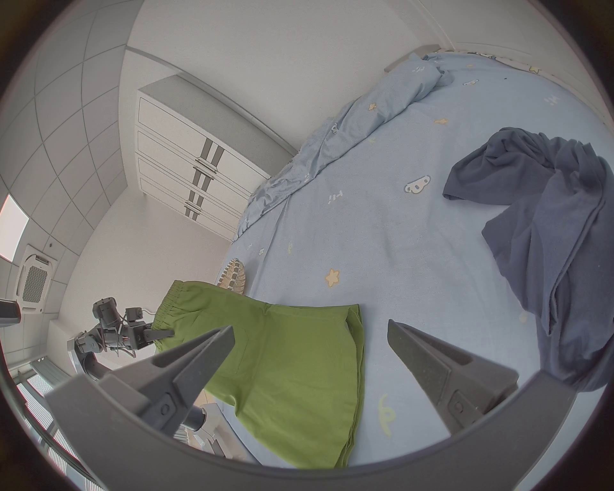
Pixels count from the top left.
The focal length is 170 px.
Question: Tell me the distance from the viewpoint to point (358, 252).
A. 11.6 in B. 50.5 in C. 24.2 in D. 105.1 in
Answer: A

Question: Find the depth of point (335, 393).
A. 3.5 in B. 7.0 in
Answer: B

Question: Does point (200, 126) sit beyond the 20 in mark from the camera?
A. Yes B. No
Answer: A

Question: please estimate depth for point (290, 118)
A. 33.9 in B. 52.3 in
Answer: B

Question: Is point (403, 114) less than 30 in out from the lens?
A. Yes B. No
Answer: A

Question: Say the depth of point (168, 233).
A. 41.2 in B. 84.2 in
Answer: B

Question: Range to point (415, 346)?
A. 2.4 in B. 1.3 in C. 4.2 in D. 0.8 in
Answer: A

